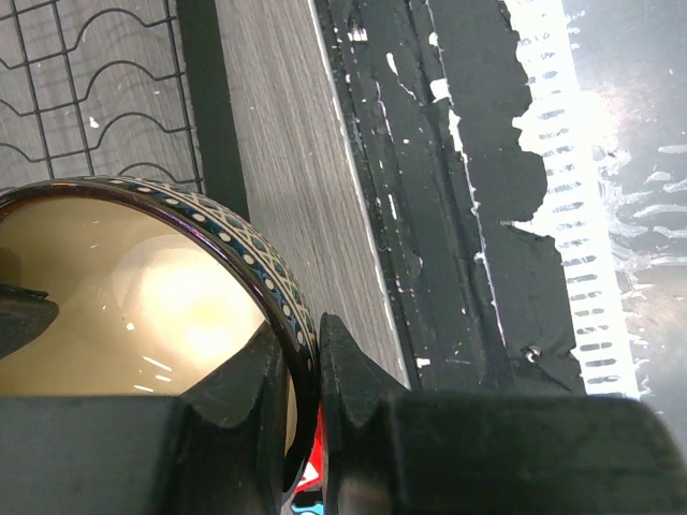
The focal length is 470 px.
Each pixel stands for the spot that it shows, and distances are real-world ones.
- How far are the spot at (200, 177) and the spot at (469, 199) from each other?
- around 181 millimeters
- Quick one: depth of the spot at (601, 190)?
- around 278 millimeters
- How far from the camera would you say the spot at (200, 177) is?
- around 318 millimeters
- Looking at this photo, what's the depth of the spot at (127, 69)?
- around 314 millimeters
